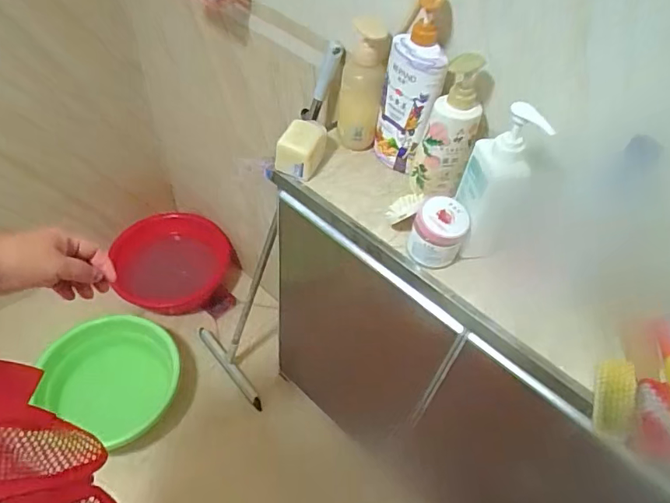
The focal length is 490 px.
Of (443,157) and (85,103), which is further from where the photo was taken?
(85,103)

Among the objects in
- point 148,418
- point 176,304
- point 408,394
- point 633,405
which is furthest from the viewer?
point 176,304

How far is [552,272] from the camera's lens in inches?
26.78

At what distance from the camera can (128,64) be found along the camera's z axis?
4.356 feet

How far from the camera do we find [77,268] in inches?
20.80

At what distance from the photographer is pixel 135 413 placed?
1213 millimetres

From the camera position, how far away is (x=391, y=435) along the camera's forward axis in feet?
4.301

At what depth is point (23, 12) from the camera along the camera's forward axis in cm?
105.7

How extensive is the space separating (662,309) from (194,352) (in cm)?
121.6

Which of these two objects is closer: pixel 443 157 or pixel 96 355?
pixel 443 157

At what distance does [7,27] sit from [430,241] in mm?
1057

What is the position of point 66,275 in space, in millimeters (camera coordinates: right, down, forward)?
(-287, 25, 519)

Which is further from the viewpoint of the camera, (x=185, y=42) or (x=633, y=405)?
(x=185, y=42)

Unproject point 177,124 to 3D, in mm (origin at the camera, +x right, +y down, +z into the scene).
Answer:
(-474, -381, 1471)

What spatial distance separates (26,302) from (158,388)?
557 millimetres

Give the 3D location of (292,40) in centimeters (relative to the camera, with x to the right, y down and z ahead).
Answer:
(-7.7, -38.4, 89.2)

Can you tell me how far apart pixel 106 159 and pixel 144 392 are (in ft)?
2.300

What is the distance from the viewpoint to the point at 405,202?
69.2 cm

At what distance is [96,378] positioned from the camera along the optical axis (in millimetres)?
1263

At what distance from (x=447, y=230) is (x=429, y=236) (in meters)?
0.024

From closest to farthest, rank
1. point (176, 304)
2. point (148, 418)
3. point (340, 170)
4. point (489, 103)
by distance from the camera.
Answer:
point (489, 103)
point (340, 170)
point (148, 418)
point (176, 304)

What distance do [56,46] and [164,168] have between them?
50.1 centimetres

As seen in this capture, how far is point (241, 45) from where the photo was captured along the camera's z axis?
100.4 centimetres
